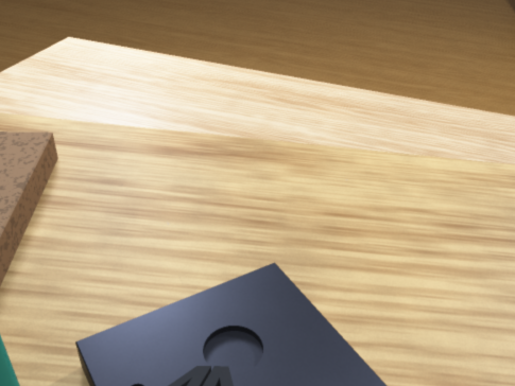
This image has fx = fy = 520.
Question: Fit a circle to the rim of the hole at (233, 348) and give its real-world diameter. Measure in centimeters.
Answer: 2.4

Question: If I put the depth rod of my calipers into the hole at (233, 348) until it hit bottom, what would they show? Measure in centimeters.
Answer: 0.3

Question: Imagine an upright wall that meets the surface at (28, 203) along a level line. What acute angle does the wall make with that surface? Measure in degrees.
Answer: 0

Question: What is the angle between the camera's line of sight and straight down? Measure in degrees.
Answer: 55

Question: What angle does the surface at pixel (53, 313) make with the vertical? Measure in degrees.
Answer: 90

